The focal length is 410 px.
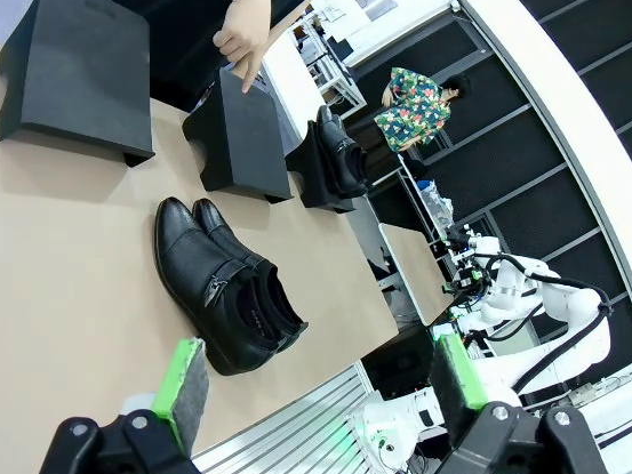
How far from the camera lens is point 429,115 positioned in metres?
3.272

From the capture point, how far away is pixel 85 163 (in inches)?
19.80

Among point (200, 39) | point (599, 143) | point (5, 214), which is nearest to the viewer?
point (5, 214)

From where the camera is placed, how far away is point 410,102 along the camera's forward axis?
324.5 centimetres

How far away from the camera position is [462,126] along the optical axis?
4907mm

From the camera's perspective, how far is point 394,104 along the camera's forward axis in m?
3.338

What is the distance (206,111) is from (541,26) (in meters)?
5.034

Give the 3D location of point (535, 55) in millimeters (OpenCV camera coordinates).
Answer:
(2624, -2176, 4154)

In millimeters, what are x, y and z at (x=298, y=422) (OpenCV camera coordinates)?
(-38, 401, 838)

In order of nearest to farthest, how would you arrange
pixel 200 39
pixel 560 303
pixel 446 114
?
pixel 200 39 < pixel 560 303 < pixel 446 114

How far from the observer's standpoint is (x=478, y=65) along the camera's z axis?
477.0 centimetres

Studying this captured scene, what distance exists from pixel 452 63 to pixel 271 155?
16.271 ft

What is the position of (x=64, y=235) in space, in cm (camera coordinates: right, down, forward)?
(-29.7, -0.1, 42.8)

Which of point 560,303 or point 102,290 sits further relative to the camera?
point 560,303

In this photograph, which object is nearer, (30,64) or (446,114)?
(30,64)

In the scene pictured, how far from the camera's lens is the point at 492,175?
475.9 cm

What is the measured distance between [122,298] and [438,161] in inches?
199.91

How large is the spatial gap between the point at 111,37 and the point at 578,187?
16.473 feet

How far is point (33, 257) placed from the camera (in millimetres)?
377

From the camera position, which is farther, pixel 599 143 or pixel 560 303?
pixel 599 143

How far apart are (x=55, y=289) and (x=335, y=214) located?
38.31 inches

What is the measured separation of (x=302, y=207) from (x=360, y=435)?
2.059 feet

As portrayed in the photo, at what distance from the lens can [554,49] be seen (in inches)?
158.68
